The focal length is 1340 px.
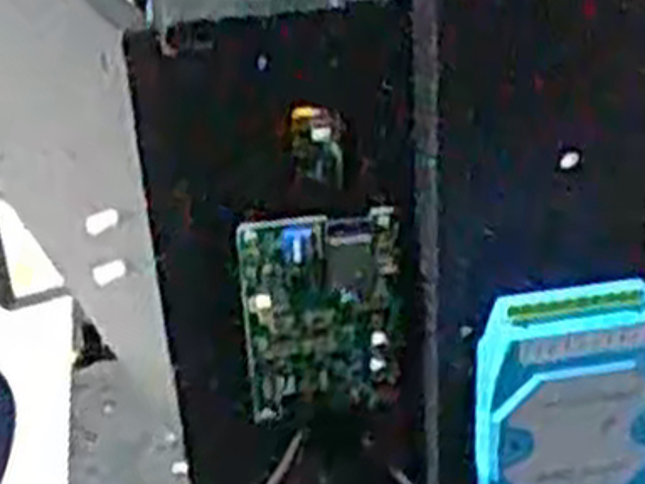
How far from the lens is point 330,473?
0.571 metres

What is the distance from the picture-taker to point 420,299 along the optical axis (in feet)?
1.703

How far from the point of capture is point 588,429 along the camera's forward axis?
0.484 m

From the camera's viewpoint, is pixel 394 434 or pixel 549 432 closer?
pixel 549 432

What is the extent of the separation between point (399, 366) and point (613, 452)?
93 mm

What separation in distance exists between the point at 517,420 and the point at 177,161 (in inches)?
6.04

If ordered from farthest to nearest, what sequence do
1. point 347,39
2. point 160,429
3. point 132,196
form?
point 160,429
point 132,196
point 347,39

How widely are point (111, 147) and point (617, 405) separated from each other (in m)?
0.209

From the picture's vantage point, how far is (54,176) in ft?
1.914

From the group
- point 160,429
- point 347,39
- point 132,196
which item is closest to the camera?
point 347,39

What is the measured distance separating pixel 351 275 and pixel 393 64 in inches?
3.43

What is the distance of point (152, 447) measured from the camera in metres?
0.640

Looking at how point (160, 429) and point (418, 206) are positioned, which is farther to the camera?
point (160, 429)

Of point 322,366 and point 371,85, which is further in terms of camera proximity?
point 322,366

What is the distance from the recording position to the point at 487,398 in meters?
0.473

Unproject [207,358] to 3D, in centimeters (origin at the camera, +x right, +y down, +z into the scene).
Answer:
(-4.5, 4.6, 54.0)

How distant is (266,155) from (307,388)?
103 millimetres

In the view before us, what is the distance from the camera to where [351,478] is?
0.572m

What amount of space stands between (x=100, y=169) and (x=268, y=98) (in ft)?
0.266

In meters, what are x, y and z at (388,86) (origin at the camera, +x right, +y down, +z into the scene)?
(0.023, -0.055, 0.474)

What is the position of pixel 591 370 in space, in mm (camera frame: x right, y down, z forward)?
(94, 45, 465)

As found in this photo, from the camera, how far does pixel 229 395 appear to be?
548 millimetres

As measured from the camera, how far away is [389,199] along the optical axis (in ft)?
1.644
